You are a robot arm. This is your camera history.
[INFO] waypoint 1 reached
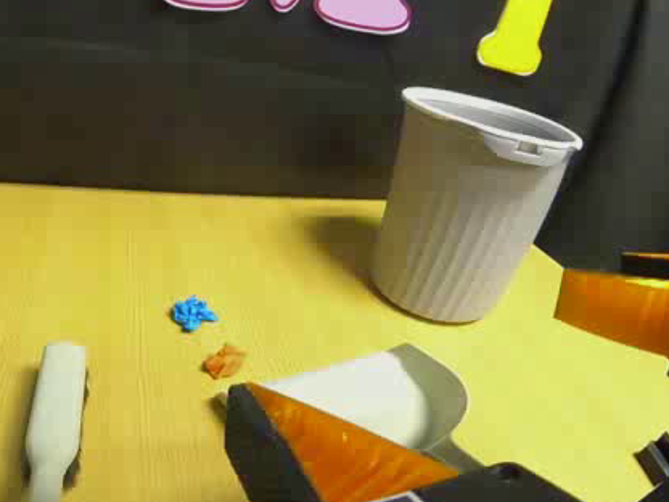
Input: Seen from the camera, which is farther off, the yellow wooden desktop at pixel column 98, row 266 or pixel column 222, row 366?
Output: the yellow wooden desktop at pixel column 98, row 266
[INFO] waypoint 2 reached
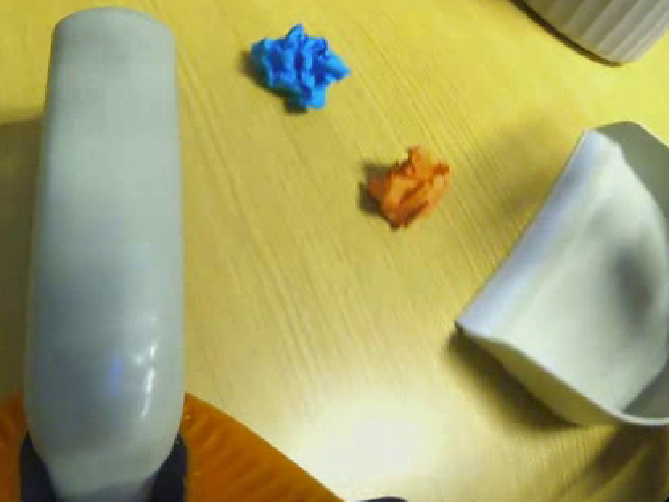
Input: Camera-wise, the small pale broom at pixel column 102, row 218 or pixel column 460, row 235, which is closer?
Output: the small pale broom at pixel column 102, row 218
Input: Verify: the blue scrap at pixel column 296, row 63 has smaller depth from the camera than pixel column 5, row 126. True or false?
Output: false
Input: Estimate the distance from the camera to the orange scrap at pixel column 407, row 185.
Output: around 253 millimeters
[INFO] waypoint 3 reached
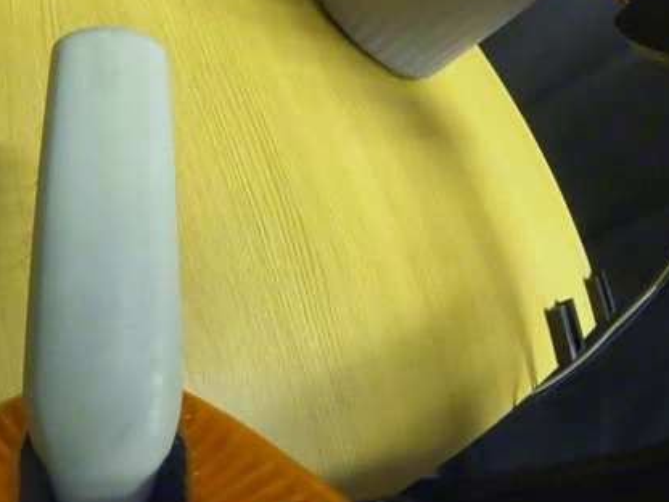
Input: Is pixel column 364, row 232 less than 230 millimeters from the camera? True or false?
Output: false
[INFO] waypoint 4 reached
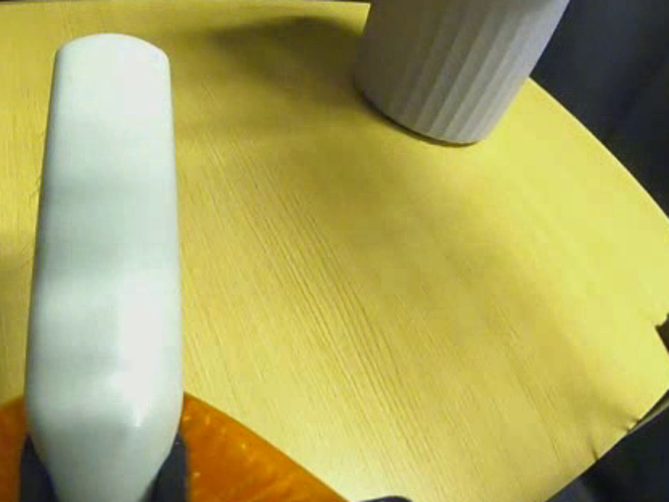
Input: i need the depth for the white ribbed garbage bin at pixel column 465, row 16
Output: around 406 millimeters
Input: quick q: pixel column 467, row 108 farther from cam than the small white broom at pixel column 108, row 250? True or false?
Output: true
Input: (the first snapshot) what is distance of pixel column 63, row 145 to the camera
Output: around 599 millimeters
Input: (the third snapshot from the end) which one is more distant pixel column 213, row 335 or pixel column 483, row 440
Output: pixel column 483, row 440
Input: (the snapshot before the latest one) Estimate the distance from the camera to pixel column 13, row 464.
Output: around 92 millimeters
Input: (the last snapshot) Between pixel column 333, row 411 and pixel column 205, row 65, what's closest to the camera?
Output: pixel column 333, row 411
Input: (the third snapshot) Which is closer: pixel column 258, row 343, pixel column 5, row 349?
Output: pixel column 5, row 349
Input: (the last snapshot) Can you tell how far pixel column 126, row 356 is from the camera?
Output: around 104 millimeters
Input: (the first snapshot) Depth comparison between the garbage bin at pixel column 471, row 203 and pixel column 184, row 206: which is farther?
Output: pixel column 184, row 206
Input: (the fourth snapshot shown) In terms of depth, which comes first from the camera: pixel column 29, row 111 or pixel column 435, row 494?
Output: pixel column 435, row 494
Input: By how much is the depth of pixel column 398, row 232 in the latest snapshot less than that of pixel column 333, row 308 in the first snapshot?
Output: 184 millimeters
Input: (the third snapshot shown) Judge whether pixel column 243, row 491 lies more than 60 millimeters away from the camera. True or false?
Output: true
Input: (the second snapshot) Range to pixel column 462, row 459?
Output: around 240 millimeters
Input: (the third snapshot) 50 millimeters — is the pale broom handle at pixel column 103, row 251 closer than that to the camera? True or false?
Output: false
